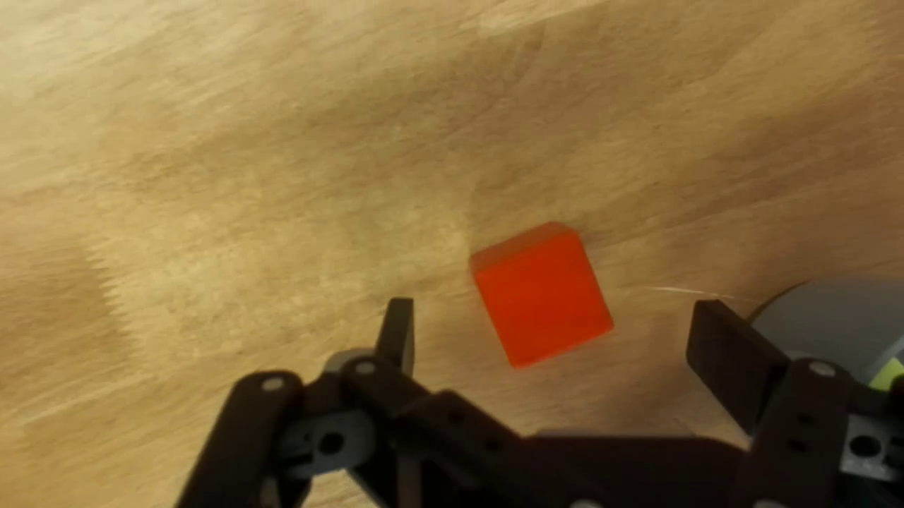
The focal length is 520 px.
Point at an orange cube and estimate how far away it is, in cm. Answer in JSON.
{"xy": [544, 303], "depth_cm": 14.9}
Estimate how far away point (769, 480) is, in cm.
7.4
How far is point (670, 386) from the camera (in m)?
0.186
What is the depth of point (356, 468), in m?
0.115
